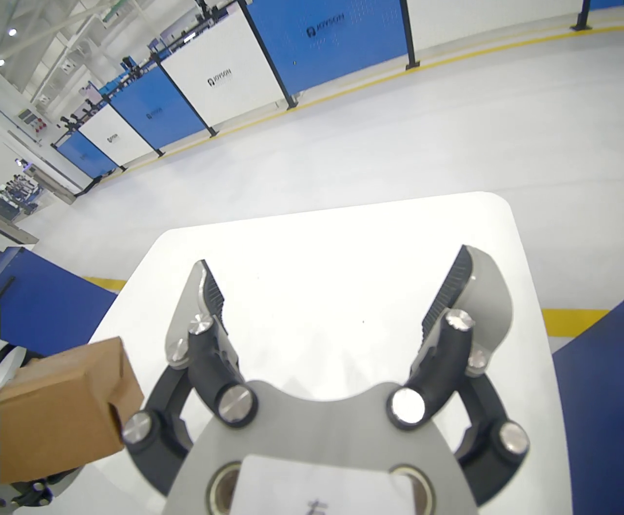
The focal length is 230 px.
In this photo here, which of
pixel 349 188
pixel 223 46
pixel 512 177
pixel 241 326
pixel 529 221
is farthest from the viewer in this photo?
pixel 223 46

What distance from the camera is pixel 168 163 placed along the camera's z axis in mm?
3895

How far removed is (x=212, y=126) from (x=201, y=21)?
1.394m

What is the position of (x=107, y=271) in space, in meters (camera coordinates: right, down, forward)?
(-2.312, 0.259, 2.396)

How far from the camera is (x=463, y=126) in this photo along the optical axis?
5.133 ft

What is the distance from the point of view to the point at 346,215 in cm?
52.0

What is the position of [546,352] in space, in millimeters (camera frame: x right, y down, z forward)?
(267, 123, 261)

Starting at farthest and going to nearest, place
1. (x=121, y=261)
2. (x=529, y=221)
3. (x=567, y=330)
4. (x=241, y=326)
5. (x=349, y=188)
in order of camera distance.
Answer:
1. (x=121, y=261)
2. (x=349, y=188)
3. (x=529, y=221)
4. (x=567, y=330)
5. (x=241, y=326)

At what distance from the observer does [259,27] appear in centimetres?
243.0

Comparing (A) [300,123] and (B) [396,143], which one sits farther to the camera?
(A) [300,123]

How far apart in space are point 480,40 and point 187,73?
3.524 m

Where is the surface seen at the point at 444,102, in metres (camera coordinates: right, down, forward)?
(0.996, -1.148, 1.809)

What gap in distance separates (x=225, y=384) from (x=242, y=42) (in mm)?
3657

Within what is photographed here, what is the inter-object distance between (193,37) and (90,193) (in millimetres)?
4540

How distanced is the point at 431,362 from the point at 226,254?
1.972ft

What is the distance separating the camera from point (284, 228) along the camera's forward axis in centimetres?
57.5

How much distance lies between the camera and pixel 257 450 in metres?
0.050

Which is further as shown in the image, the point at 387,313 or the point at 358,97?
the point at 358,97

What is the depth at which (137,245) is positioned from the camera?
249.3 centimetres

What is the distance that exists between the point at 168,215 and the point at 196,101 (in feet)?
6.528

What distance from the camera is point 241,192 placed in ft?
7.382

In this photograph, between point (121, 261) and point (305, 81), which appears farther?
point (305, 81)

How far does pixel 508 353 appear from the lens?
276 mm
